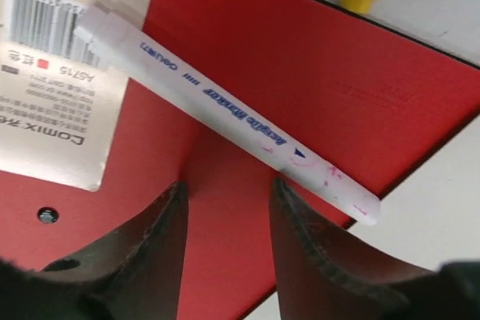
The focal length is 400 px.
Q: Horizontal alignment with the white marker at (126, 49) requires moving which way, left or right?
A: left
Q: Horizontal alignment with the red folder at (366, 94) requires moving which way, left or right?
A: right
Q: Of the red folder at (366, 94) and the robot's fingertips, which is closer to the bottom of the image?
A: the robot's fingertips
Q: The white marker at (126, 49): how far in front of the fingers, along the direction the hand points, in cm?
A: 1.3
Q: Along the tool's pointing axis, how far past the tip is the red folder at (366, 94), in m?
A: 0.012
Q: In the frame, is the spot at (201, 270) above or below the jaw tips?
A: below
